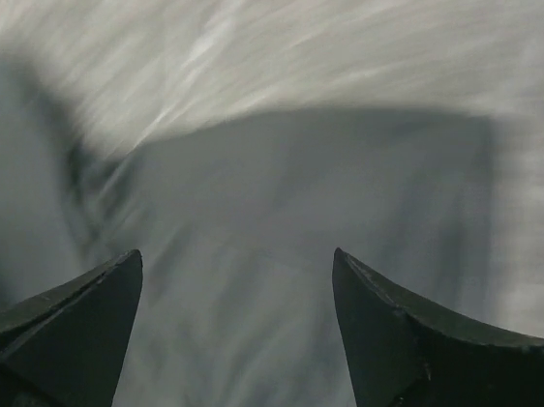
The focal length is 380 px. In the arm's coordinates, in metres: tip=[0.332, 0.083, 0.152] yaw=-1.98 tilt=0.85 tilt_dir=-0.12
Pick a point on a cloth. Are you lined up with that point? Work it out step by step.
Cloth: pixel (237, 209)
Where the gripper would land if it went straight down: (302, 224)
Offset right in the image ~ -0.050 m
Offset up in the image ~ 0.011 m
Image right, in the arm's axes = (cos(yaw), sin(yaw)) = (cos(-1.98), sin(-1.98)) = (-0.398, -0.917)
Image up, in the arm's axes = (-sin(yaw), cos(yaw)) = (0.917, -0.398)
Move = offset right * image right + offset up * image up = -0.050 * (-0.398, -0.917) + 0.011 * (0.917, -0.398) = (0.030, 0.041) m
New position = tip + move = (0.332, 0.083) + (0.030, 0.041) = (0.362, 0.124) m
Distance to move = sqrt(0.030**2 + 0.041**2) = 0.051 m
Lined up (within 0.02 m)? 0.051 >= 0.02, so no
